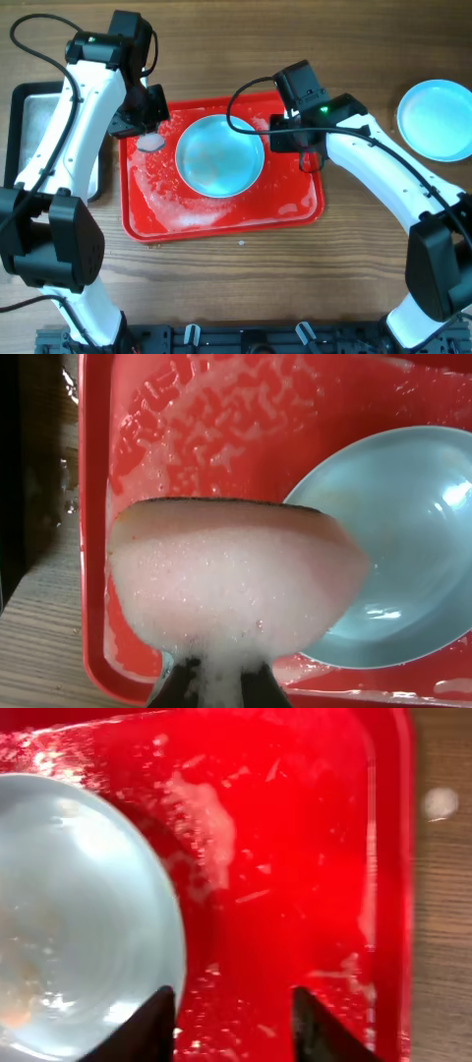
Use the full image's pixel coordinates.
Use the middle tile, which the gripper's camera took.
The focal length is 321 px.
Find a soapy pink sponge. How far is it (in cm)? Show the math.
Position in the image: (233, 580)
Endpoints: (232, 652), (241, 501)
Apparent size = √((241 − 232)² + (652 − 501)²) = 151 px
Actual size ≈ 3.8 cm
Distance from the camera = focal length × actual size ÷ apparent size = 321 × 3.8 ÷ 151 = 8.1 cm
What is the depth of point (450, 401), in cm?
19.4
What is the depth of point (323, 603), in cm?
8.0
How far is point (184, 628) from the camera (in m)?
0.07
